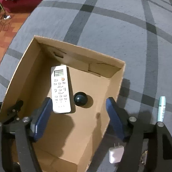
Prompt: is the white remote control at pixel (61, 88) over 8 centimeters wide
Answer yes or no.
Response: No

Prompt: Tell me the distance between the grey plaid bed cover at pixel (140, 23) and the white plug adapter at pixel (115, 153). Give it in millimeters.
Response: 482 millimeters

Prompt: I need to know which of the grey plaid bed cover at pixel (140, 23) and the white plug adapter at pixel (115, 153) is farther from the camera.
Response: The grey plaid bed cover

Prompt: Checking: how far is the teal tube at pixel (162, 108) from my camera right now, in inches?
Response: 9.0 inches

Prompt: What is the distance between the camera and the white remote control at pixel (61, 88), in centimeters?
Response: 26.9 centimeters

